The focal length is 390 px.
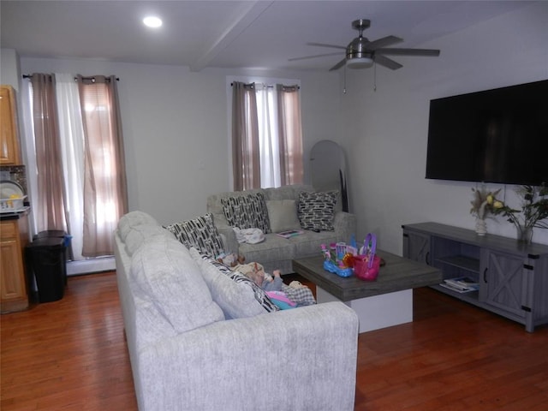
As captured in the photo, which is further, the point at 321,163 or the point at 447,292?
the point at 321,163

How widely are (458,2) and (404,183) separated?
83.1 inches

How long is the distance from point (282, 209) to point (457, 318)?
213 centimetres

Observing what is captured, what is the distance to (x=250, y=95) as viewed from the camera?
17.2 ft

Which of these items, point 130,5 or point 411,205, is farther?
point 411,205

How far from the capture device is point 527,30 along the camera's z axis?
10.6ft

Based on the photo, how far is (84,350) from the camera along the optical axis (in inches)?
113

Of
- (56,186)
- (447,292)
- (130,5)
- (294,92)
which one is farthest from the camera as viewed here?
(294,92)

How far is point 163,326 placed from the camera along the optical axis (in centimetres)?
149

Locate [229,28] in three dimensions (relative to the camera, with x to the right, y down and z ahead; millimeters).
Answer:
(-378, -1517, 3350)

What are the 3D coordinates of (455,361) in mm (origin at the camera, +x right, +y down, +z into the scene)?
(1199, 1035, 2586)

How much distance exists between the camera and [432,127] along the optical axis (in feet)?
13.5

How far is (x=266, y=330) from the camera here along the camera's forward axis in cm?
153

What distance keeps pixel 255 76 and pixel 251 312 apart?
14.2 feet

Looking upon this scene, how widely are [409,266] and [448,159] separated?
145 cm

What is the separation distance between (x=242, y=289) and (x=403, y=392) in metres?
1.30

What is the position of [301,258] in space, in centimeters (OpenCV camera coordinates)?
(27, 51, 379)

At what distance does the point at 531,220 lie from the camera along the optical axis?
3178mm

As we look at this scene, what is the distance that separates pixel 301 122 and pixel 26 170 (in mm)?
3509

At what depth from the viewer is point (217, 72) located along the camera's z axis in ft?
16.9

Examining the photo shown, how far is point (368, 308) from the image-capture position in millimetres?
3037

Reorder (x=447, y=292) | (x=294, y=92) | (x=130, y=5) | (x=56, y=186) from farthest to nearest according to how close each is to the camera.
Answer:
(x=294, y=92) → (x=56, y=186) → (x=447, y=292) → (x=130, y=5)
